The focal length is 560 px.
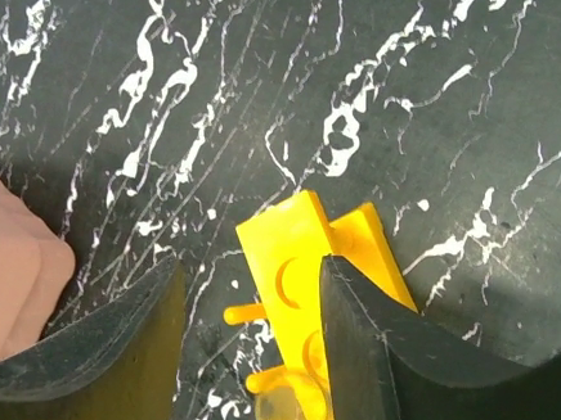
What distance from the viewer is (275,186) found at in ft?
1.138

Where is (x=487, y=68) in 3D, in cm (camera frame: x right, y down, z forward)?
(11.0, -7.6, 29.8)

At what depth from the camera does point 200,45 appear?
15.14 inches

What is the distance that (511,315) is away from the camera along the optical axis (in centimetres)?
28.2

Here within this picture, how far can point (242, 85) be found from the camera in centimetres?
36.5

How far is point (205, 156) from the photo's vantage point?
0.373 meters

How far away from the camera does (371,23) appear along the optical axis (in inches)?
12.98

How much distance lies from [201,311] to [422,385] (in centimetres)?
31.3

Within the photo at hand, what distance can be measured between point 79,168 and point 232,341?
0.185m

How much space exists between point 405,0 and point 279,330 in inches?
8.09

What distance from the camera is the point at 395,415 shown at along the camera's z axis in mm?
68

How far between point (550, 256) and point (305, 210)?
0.129m

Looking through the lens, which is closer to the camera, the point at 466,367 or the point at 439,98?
the point at 466,367

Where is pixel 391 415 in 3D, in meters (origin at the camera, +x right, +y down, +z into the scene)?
(0.014, 0.025, 0.070)

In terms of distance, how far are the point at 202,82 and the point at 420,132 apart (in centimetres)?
15.5

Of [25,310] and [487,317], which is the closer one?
[487,317]

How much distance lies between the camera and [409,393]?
6.4 centimetres

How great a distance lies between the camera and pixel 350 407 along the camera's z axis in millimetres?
99

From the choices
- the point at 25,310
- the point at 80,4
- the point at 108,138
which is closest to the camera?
the point at 25,310

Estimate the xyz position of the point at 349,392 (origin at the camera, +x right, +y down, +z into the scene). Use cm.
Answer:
(1.2, 3.2, 10.0)

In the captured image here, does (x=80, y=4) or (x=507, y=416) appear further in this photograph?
(x=80, y=4)

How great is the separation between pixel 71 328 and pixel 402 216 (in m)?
0.241

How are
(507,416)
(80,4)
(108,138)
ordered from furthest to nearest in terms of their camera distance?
(80,4) → (108,138) → (507,416)
